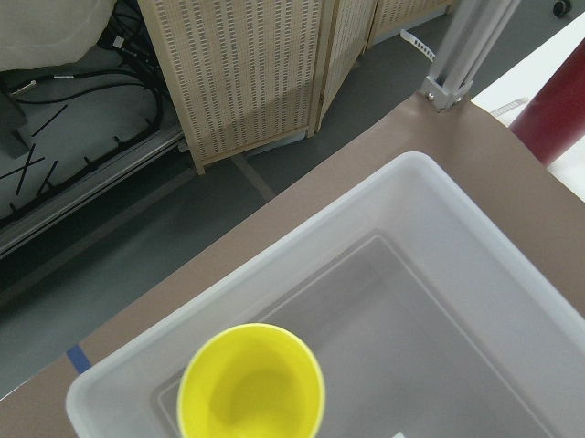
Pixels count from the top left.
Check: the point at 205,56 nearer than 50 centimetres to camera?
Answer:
no
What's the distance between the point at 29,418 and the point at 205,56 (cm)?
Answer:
around 79 centimetres
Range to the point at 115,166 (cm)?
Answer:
around 118 centimetres
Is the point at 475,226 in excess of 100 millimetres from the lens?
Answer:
yes
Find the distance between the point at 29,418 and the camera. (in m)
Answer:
around 0.29 metres
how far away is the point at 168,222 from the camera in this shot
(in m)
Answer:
around 1.26 metres
